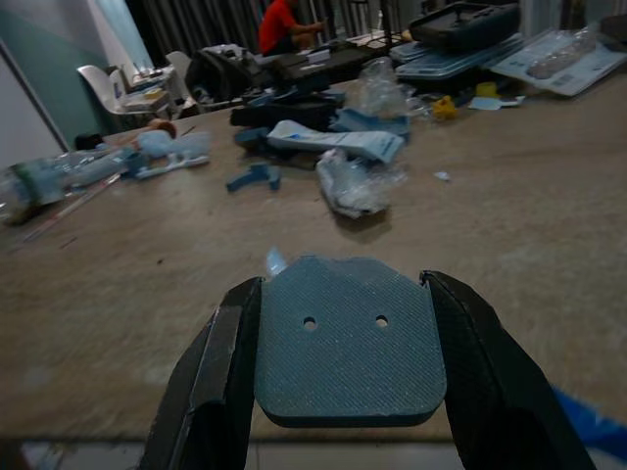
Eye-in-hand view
### What's the distance to the spot seen at 345,338 from the camera position? Tell me briefly.
Approximately 92 mm.

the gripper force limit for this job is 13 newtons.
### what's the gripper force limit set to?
it's set to 13 newtons.

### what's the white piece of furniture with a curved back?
a chair

### Let me know the depth of the point at 158,309. Tell me briefly.
Looks like 291 mm.

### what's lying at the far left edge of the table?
a clear plastic bottle

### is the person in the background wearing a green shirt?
no, the person's shirt is red.

